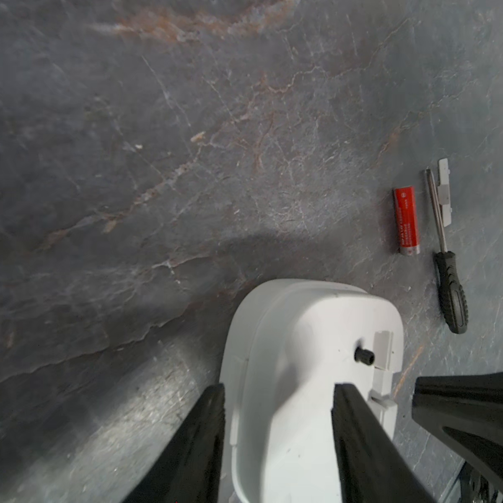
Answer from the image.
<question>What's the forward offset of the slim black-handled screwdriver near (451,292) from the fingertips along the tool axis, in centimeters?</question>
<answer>14.3 cm forward.</answer>
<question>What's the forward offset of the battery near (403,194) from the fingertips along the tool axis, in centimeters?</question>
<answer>13.2 cm forward.</answer>
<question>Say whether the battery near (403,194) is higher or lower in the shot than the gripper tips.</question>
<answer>The battery near (403,194) is higher in the shot.</answer>
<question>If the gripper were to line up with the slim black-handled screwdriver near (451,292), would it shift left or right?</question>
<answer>Right, no doubt.</answer>
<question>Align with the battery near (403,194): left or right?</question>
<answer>Hmm, right.</answer>
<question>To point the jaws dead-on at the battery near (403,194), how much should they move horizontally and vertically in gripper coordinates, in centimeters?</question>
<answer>Move the gripper 9.2 cm right and 2.7 cm up.</answer>
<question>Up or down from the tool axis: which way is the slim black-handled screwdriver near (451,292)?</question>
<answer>Shift down.</answer>
